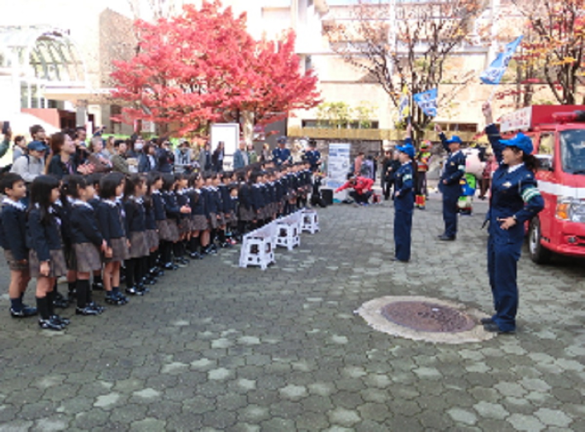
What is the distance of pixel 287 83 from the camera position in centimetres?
1867

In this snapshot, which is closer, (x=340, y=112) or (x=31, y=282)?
(x=31, y=282)

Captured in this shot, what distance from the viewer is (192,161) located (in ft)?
56.1

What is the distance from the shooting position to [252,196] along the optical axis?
952cm

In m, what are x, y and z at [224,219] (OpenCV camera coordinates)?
(-1.19, 0.06, 8.62)

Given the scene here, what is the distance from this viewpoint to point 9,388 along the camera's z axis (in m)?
3.84

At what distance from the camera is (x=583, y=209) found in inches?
278

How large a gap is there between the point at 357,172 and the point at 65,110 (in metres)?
18.4

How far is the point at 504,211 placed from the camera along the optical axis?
507 centimetres

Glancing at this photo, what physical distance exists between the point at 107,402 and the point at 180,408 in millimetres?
560

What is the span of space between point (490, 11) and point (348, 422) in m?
25.1

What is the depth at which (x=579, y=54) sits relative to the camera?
13.6m

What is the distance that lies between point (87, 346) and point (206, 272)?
2.75 meters

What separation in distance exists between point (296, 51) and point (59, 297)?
977 inches

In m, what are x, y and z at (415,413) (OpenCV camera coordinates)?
(0.90, 1.44, 3.62)

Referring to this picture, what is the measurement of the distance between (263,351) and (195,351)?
623 millimetres

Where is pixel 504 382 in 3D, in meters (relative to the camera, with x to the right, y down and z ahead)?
(1.76, 1.39, 4.10)

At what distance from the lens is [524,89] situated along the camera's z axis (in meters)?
23.1

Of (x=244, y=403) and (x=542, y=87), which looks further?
(x=542, y=87)

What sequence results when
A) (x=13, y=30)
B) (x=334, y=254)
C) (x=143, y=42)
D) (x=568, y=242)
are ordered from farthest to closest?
(x=13, y=30)
(x=143, y=42)
(x=334, y=254)
(x=568, y=242)

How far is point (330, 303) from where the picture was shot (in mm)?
6000

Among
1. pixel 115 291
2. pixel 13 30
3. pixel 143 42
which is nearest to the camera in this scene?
pixel 115 291
